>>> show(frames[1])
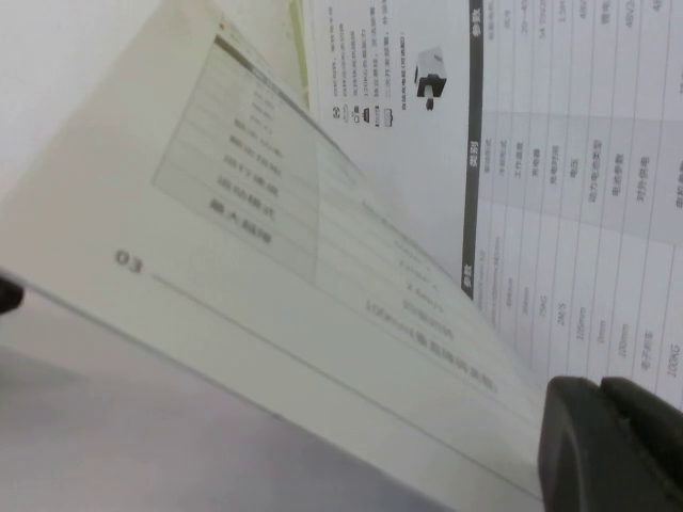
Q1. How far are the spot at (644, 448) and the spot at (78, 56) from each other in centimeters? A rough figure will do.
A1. 31

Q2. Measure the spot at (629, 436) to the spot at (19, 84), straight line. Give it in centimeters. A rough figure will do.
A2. 30

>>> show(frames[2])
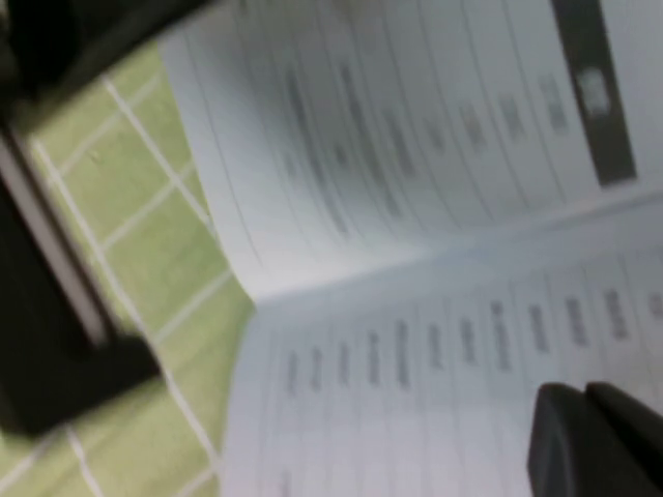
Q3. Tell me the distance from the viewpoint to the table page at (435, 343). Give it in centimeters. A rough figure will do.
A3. 17

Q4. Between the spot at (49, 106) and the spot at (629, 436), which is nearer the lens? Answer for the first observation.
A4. spot at (629, 436)

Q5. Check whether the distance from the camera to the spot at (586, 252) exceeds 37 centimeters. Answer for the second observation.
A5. no

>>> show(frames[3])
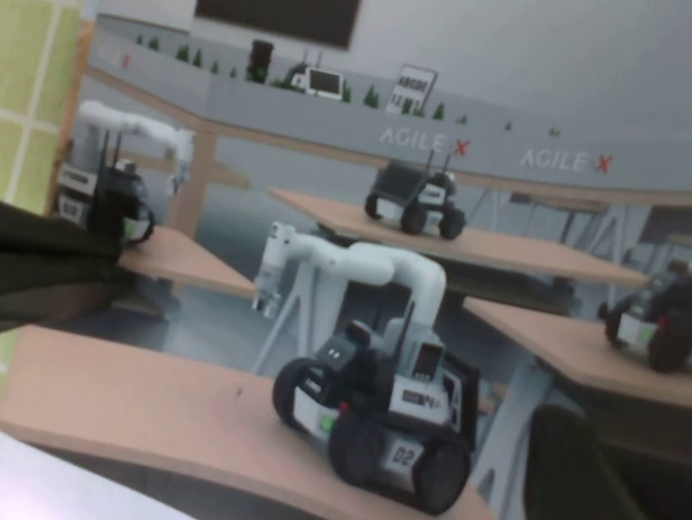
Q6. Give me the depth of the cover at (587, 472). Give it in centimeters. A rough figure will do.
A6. 9

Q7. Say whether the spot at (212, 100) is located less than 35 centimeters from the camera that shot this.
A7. yes

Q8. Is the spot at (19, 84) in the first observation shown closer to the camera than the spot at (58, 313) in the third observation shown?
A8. no

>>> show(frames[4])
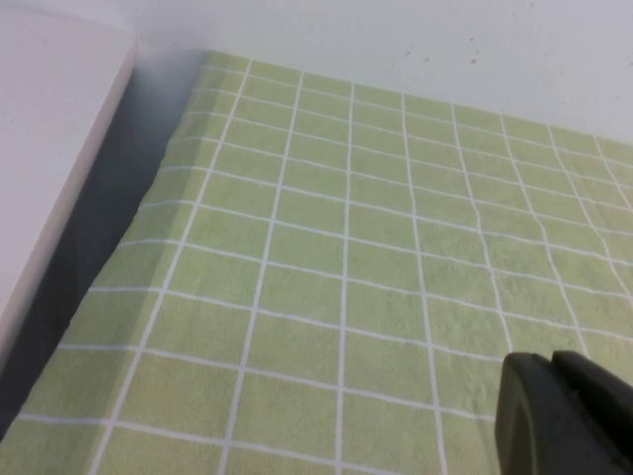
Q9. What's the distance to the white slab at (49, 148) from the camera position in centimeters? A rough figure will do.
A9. 40

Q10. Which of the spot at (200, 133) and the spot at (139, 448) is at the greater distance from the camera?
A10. spot at (200, 133)

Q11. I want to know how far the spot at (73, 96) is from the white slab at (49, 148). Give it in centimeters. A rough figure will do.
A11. 7

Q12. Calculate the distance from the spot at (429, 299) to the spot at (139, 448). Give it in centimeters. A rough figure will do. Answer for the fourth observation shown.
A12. 19

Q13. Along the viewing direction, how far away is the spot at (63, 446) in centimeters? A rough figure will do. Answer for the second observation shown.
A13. 21

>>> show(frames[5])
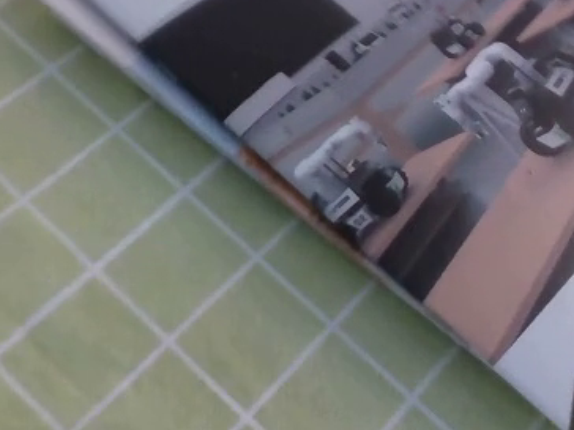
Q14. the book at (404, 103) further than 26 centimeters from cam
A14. yes

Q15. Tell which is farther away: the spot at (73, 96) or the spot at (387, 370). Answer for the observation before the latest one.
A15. spot at (73, 96)

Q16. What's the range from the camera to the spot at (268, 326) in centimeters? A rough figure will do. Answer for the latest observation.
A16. 38

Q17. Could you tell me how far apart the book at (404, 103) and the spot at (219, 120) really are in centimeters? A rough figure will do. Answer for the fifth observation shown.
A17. 8

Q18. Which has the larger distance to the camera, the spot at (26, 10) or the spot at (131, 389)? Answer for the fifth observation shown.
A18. spot at (26, 10)

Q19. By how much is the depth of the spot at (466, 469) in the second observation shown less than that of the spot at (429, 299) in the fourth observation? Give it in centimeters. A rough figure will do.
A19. 20

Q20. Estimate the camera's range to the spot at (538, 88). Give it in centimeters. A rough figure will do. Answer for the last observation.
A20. 45

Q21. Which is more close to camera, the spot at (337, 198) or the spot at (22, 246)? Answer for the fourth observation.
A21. spot at (22, 246)

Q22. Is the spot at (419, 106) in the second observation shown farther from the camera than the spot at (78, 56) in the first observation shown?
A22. no

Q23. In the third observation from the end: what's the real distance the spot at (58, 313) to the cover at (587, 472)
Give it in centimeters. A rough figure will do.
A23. 16

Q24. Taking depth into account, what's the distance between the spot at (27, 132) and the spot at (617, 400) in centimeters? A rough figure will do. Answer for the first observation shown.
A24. 29

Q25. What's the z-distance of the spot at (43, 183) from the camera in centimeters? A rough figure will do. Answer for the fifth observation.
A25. 39

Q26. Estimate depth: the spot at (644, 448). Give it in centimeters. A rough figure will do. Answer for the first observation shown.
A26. 8

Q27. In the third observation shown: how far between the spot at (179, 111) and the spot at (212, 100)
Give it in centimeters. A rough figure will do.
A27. 1

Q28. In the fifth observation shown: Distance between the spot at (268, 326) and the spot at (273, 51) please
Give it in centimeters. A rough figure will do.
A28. 13

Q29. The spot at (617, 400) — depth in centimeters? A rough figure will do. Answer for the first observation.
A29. 10

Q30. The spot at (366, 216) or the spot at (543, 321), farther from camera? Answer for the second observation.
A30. spot at (366, 216)

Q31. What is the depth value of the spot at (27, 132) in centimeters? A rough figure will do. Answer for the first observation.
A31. 30

